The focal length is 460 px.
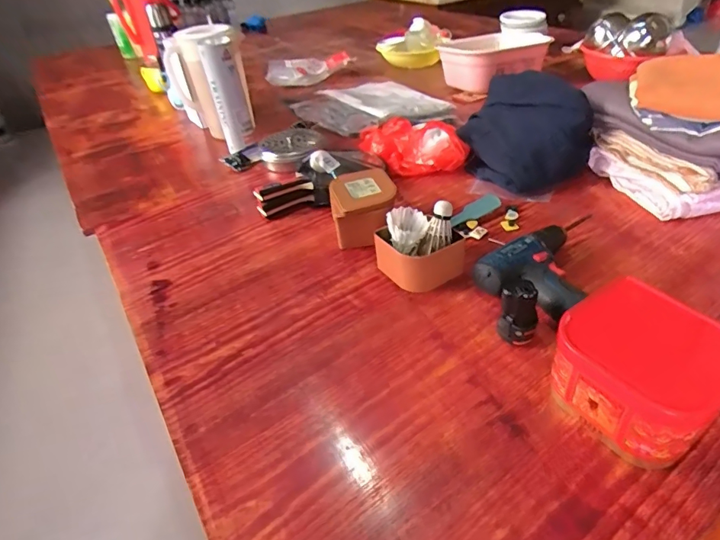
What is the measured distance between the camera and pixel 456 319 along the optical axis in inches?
23.77

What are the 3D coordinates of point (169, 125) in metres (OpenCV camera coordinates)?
(-0.495, -0.379, 1.268)

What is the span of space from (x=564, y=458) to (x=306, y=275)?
16.86 inches

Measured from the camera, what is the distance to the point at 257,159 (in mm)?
1016

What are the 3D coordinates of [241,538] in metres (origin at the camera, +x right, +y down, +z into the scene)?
(-0.107, 0.245, 0.436)

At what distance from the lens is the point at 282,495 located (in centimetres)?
45.9

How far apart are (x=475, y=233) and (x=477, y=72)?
0.710m

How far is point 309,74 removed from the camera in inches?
57.30

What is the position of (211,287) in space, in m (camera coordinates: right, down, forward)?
(-0.219, 0.027, 0.715)

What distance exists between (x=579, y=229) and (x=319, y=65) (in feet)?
3.517

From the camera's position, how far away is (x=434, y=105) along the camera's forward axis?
1.086m

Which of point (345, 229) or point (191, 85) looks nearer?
point (345, 229)

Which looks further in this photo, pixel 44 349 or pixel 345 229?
pixel 44 349

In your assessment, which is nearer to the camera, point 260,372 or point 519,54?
point 260,372

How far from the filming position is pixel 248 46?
181.6 cm

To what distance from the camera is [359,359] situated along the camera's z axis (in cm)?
57.5

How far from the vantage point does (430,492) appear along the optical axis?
17.28 inches

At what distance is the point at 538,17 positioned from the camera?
1.488 metres

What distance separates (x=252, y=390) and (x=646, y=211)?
683mm

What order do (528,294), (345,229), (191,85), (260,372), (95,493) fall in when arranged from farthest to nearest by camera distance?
(95,493) → (191,85) → (345,229) → (260,372) → (528,294)

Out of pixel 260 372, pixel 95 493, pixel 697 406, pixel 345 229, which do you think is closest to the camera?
pixel 697 406

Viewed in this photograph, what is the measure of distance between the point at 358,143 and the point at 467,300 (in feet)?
1.739

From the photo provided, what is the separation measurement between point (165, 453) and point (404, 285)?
0.960 metres
